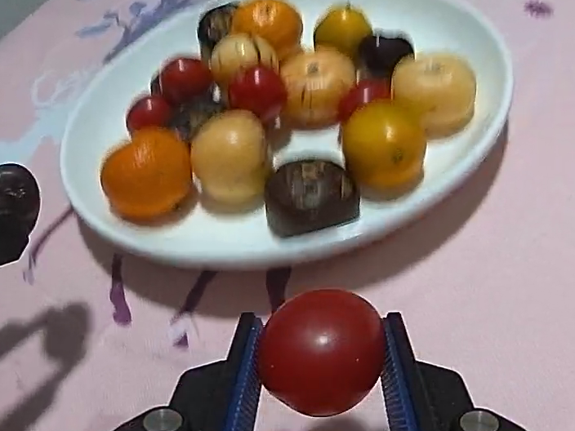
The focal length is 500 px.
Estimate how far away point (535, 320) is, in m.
0.182
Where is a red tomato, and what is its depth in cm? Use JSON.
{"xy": [321, 350], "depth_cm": 10.8}
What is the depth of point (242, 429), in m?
0.088
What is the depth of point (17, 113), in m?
0.370
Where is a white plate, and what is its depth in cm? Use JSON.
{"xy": [439, 22], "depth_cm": 30.3}
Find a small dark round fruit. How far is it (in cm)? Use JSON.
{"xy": [185, 77], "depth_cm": 27.4}
